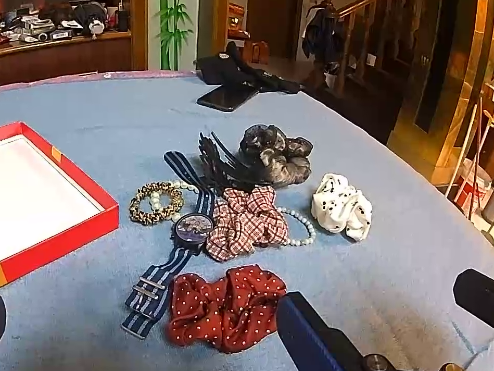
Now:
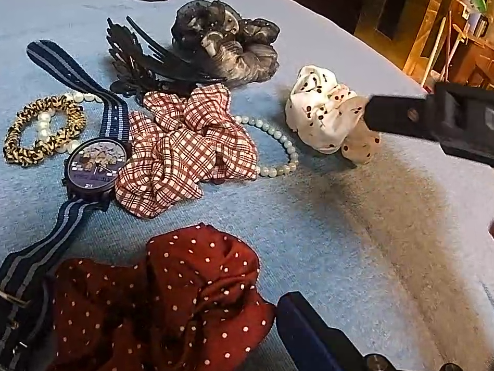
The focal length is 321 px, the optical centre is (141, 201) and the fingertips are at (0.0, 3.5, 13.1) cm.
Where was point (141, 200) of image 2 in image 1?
[220, 250]
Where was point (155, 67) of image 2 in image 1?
[228, 171]
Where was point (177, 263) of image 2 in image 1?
[242, 279]
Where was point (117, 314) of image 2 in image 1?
[210, 298]
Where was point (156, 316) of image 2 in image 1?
[228, 304]
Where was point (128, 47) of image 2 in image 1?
[211, 154]
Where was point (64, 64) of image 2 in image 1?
[185, 168]
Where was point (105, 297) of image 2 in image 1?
[205, 291]
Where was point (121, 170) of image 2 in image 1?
[210, 232]
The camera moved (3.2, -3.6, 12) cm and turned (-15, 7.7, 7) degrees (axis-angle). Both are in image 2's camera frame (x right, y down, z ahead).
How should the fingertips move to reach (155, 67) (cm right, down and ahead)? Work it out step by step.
Match in image 1: (228, 171)
Lens distortion: too large to triangulate
Depth ≈ 21.4 cm
Right of the camera ≈ 1.0 cm
Down from the camera ≈ -9.5 cm
From the fingertips = (right, down, depth) - fingertips = (1.0, -9.5, 21.4) - (0.0, 3.5, 13.1) = (1.0, -13.0, 8.3) cm
Would the fingertips close on that exact spot? no
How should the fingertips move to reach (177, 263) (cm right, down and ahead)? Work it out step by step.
Match in image 1: (242, 279)
Lens distortion: small
Corrected for the turn = (242, 279) rotated by (15, -7.7, -7) degrees = (198, 183)
Parallax in y = 183 - 263 = -80 px
Pixels from centre = 183 - 201 = -18 px
Depth = (focal length × move down - pixels from centre × move ahead) / parallax = (321 × (-3.6) - (-18) × 12) / (-80) = (-1155.6 - (-216)) / (-80) = -939.6 / (-80) = 11.7 cm
Right of the camera = (x - centre x) × depth / focal length = (177 - 141) × 11.7 / 321 = 1.3 cm
Down from the camera = (y - centre y) × depth / focal length = (263 - 201) × 11.7 / 321 = 2.3 cm
From the fingertips = (right, down, depth) - fingertips = (1.3, 2.3, 11.7) - (0.0, 3.5, 13.1) = (1.3, -1.2, -1.4) cm
Would the fingertips close on that exact spot? maybe
